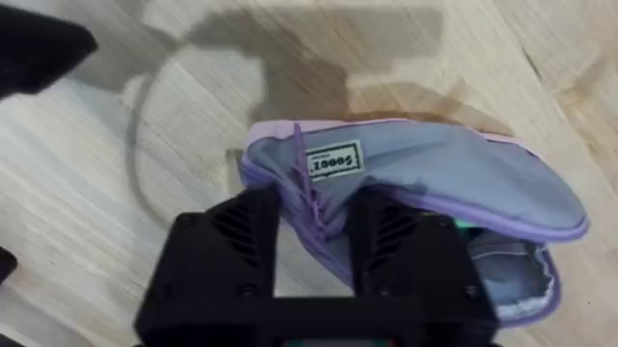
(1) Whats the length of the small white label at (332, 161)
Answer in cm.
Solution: Roughly 3.3 centimetres
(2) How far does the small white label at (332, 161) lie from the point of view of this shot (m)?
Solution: Roughly 0.213 metres
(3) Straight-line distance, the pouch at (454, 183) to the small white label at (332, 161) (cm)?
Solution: Roughly 7.0 centimetres
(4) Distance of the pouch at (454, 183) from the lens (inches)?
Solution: Roughly 7.8 inches
